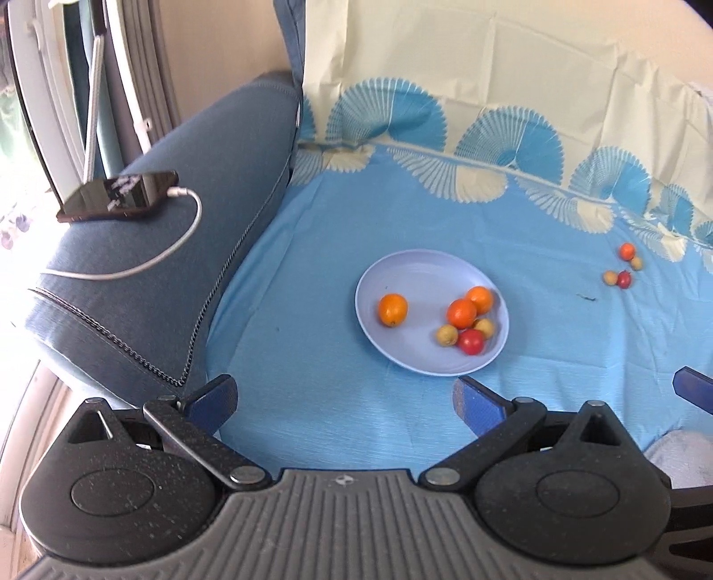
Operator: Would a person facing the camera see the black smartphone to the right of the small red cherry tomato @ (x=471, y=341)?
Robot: yes
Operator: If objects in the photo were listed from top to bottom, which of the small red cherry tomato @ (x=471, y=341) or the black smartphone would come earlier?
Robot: the black smartphone
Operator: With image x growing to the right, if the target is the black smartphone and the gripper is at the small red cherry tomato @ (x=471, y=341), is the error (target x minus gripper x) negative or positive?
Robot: negative
